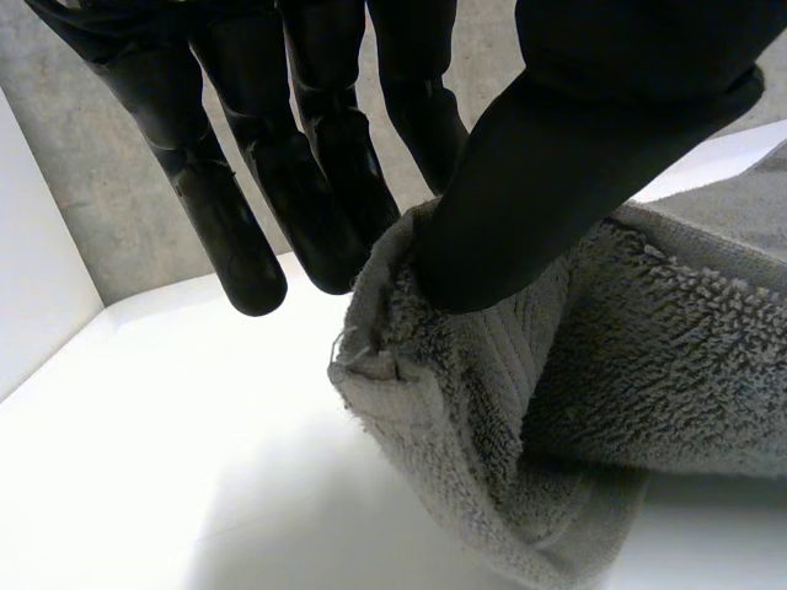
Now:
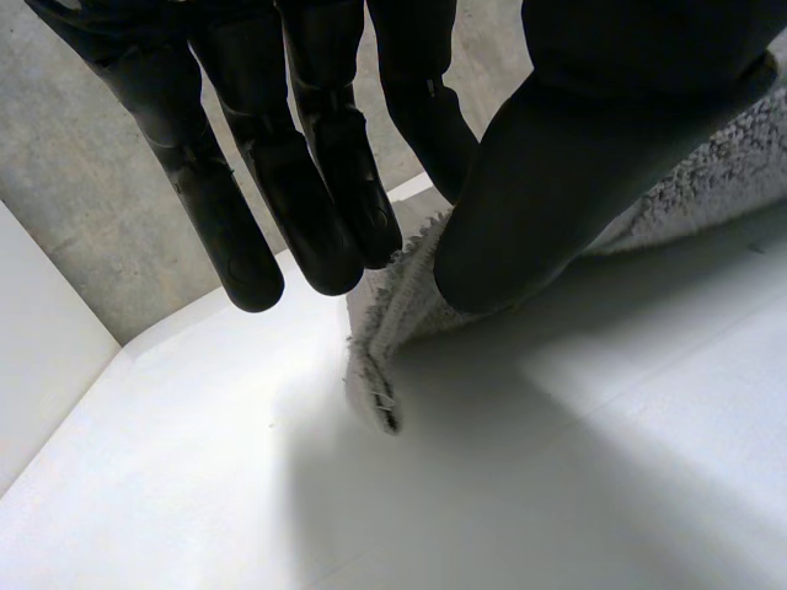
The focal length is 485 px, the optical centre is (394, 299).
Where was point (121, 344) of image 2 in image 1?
[105, 305]
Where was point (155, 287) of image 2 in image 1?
[149, 260]
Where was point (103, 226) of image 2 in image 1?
[117, 197]
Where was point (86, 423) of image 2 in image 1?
[65, 373]
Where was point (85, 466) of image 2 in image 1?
[62, 412]
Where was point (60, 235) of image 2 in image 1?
[76, 195]
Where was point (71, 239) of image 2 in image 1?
[85, 201]
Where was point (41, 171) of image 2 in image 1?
[74, 137]
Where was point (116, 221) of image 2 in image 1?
[129, 196]
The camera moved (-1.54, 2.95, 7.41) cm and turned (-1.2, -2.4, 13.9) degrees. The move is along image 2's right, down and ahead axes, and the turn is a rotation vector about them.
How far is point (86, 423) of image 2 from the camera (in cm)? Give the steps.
Same point in image 1: (65, 373)
Lens distortion: small
Without the rotation = (65, 373) rotated by (1.2, 2.4, -13.9) degrees = (120, 433)
Disparity in x = 120 - 86 = 34 px
Pixels from centre = 120 - 394 = -274 px
Depth = (focal length * move right - pixels from centre * move ahead) / disparity = (485 * (-1.54) - (-274) * 7.41) / 34 = (-746.9 - (-2030.34)) / 34 = 1283.44 / 34 = 37.7 cm
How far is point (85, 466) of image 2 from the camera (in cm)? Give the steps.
Same point in image 1: (62, 412)
Lens distortion: small
Without the rotation = (62, 412) rotated by (1.2, 2.4, -13.9) degrees = (127, 470)
Disparity in x = 127 - 85 = 42 px
Pixels from centre = 127 - 394 = -267 px
Depth = (focal length * move right - pixels from centre * move ahead) / disparity = (485 * (-1.54) - (-267) * 7.41) / 42 = (-746.9 - (-1978.47)) / 42 = 1231.57 / 42 = 29.3 cm
